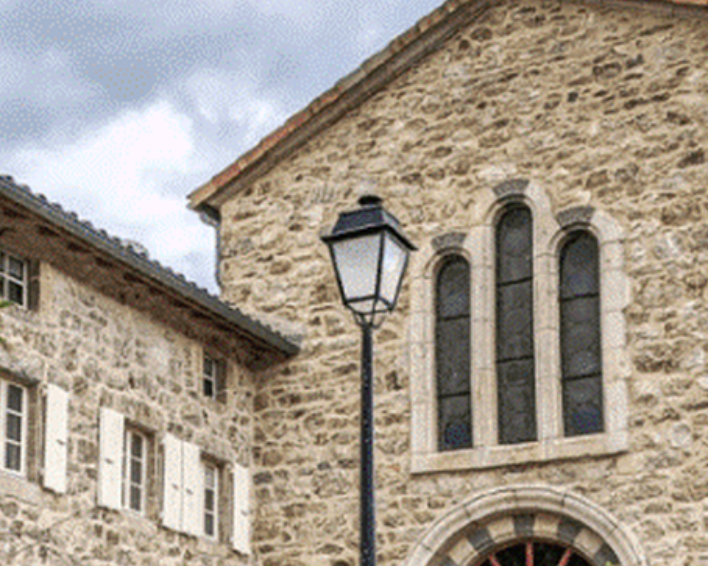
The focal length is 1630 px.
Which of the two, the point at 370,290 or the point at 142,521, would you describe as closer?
the point at 370,290

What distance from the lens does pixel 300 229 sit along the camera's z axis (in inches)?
649

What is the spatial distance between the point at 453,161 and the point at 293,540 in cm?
397

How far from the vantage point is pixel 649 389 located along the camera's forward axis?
14.5 metres

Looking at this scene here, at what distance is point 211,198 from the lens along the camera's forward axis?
669 inches

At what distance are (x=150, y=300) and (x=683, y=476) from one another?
4.86m

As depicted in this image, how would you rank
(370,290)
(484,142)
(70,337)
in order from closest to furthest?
(370,290) < (70,337) < (484,142)

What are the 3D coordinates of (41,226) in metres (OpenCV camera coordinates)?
(-2.45, -0.44, 12.75)

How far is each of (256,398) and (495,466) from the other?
8.61 ft

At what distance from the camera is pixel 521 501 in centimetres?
1473

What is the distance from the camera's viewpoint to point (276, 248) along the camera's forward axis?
16549 millimetres

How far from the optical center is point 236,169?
16.8m

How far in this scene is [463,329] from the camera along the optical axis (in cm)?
1562

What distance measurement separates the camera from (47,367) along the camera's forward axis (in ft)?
42.0

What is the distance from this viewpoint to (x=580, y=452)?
47.8 ft

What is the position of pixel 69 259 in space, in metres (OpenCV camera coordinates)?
(-2.32, -0.19, 13.26)

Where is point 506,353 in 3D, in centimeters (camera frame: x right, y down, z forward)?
(142, 66, 1532)

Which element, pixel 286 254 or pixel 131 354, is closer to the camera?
pixel 131 354

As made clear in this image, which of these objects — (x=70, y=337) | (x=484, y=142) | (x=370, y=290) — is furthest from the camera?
(x=484, y=142)

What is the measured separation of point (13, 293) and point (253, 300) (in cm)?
412

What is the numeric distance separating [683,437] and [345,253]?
7.94 m

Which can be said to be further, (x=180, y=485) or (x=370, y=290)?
(x=180, y=485)

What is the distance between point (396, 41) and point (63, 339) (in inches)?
203
